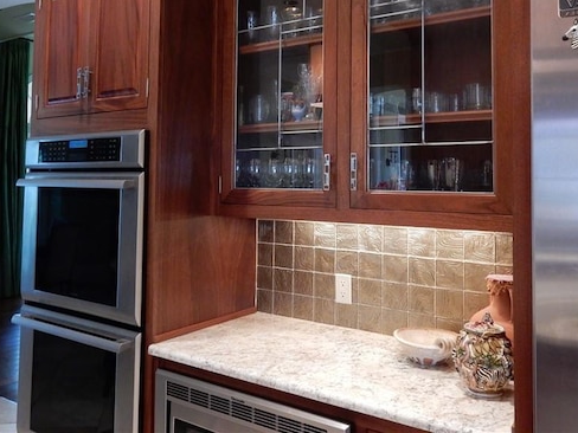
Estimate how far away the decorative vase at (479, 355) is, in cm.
136.8
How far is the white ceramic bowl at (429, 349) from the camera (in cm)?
161.7
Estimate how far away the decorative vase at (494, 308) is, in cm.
155.4
